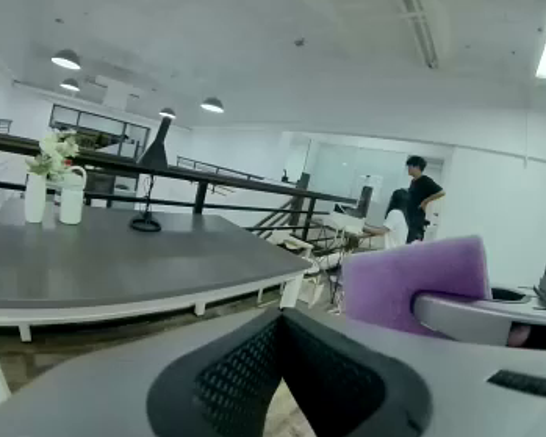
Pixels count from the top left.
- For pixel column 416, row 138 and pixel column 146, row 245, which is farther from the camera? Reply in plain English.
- Of pixel column 416, row 138 and pixel column 146, row 245, the more distant from the viewpoint is pixel column 416, row 138.
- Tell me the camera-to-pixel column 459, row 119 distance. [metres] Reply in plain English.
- The estimated depth of pixel column 459, row 119 from the camera is 2.7 metres.
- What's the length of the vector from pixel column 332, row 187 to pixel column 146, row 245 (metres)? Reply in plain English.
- Taking depth into account, pixel column 332, row 187 and pixel column 146, row 245 are 5.3 metres apart.
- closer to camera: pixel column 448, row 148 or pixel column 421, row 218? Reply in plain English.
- Between pixel column 421, row 218 and pixel column 448, row 148, the nearer to the camera turns out to be pixel column 421, row 218.
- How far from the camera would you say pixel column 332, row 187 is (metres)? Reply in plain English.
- Pixel column 332, row 187 has a depth from the camera of 5.7 metres.
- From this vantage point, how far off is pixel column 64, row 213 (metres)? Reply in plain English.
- Seen from the camera, pixel column 64, row 213 lies at a depth of 0.7 metres.
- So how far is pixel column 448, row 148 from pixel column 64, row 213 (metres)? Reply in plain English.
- Straight-line distance, pixel column 448, row 148 to pixel column 64, row 213: 4.3 metres.
